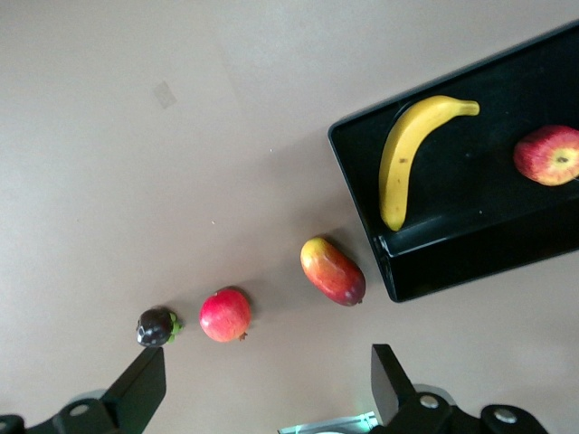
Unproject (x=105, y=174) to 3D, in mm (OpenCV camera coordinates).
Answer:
(-277, -70, 517)

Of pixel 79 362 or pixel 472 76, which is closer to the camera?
pixel 472 76

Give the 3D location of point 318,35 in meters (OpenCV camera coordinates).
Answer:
(0.032, -0.227, 0.426)

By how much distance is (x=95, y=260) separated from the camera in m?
0.58

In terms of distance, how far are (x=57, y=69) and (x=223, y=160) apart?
0.25 m

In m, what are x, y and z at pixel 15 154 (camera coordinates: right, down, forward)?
(-0.411, -0.099, 0.517)

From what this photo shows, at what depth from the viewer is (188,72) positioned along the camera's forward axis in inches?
17.90

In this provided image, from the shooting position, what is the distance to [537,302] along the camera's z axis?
21.22 inches

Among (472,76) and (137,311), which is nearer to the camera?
(472,76)

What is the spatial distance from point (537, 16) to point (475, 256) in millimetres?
290

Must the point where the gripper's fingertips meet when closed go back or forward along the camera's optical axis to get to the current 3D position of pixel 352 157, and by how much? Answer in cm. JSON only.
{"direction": "forward", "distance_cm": 31.4}

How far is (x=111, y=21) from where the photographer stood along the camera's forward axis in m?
0.44

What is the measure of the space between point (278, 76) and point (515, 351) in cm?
57.2

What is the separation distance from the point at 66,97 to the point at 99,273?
0.28 m

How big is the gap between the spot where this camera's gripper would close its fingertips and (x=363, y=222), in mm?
311

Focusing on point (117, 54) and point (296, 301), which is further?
point (296, 301)

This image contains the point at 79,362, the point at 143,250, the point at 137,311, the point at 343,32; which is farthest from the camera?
the point at 79,362

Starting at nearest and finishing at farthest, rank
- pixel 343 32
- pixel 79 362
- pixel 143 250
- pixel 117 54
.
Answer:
pixel 343 32
pixel 117 54
pixel 143 250
pixel 79 362

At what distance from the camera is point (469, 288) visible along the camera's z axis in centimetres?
54.1

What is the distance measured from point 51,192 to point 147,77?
0.24 metres

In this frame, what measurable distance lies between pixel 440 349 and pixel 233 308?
352 mm

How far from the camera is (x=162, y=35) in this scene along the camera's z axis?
1.444 feet

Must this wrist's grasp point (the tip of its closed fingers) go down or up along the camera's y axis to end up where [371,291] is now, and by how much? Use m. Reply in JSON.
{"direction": "down", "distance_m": 0.050}

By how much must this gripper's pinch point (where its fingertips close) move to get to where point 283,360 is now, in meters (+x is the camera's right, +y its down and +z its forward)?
(-0.005, 0.186, 0.459)

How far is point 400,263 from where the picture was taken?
51.2cm

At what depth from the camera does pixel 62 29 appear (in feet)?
1.47

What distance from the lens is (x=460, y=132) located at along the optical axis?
45.6cm
